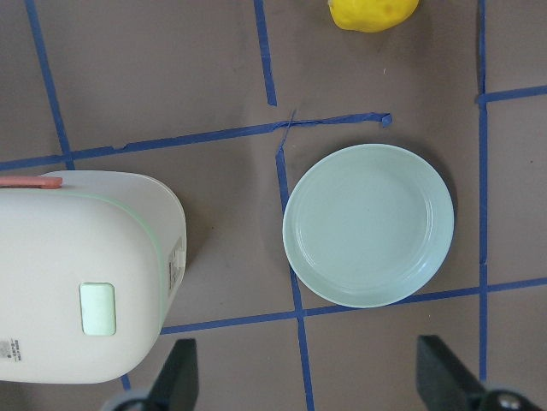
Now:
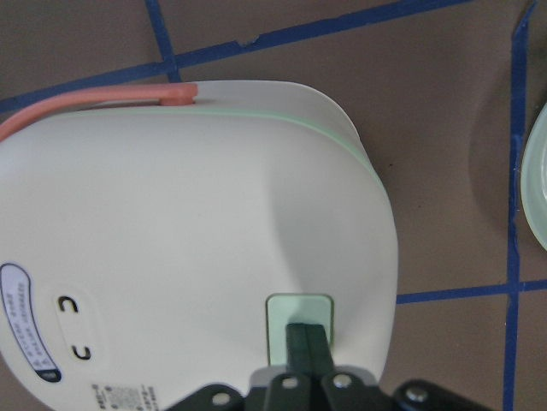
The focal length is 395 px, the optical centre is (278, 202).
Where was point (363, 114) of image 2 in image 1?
[193, 195]
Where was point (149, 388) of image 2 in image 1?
[16, 341]
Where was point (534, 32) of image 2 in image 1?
[287, 154]
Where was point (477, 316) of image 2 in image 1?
[279, 335]
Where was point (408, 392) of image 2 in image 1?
on the gripper
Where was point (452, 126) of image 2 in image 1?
[247, 205]
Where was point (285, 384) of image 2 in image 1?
on the gripper
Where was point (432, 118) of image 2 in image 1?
[235, 200]
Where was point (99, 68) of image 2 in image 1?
[18, 156]
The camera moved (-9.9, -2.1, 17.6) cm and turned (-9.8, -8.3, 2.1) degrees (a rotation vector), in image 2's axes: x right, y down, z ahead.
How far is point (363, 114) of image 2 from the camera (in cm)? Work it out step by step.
In image 1: (193, 195)
Lens distortion: small
Without the rotation = (193, 195) rotated by (9.8, 8.3, -2.1) degrees = (249, 129)
Shift in x = 249 − 363 = -114 px
Pixels from centre = 249 − 278 = -29 px
Depth = (focal length × move right − pixels from centre × move ahead) / shift = (395 × (-9.9) − (-29) × 17.6) / (-114) = (-3910.5 − (-510.4)) / (-114) = -3400.1 / (-114) = 29.8 cm
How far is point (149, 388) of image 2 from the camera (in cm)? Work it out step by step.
In image 1: (16, 341)
Lens distortion: small
Without the rotation = (16, 341) rotated by (9.8, 8.3, -2.1) degrees = (104, 268)
Shift in y = 268 − 388 = -120 px
Pixels from centre = 268 − 202 = 66 px
Depth = (focal length × move down − pixels from centre × move ahead) / shift = (395 × (-2.1) − 66 × 17.6) / (-120) = (-829.5 − 1161.6) / (-120) = -1991.1 / (-120) = 16.6 cm
